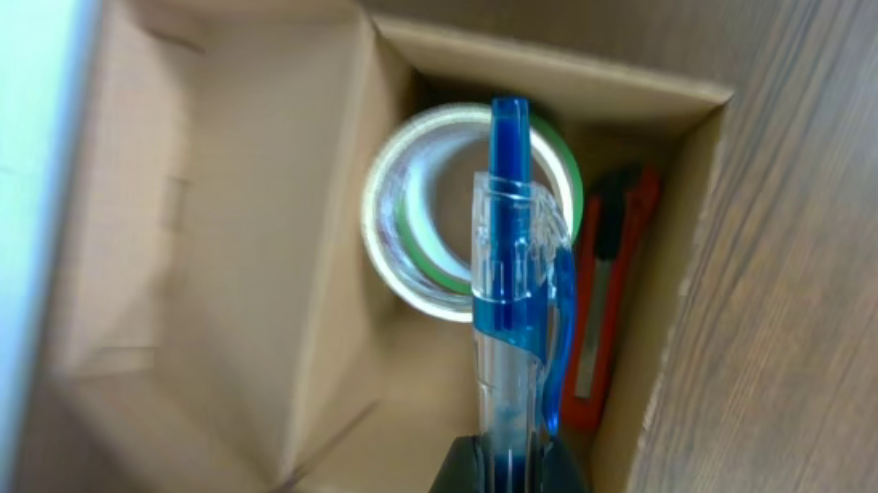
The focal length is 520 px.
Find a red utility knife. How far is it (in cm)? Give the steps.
Pixel: (626, 190)
Endpoints: (564, 422), (631, 167)
Span in the image = √((631 − 564)² + (422 − 167)²) = 264 px
Physical span ≈ 14.5 cm
Depth = focal length × physical span ÷ span in the image = 520 × 14.5 ÷ 264 = 28.6 cm
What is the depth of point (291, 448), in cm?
24.4
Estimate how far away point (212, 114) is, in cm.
25.5
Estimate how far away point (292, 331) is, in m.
0.237
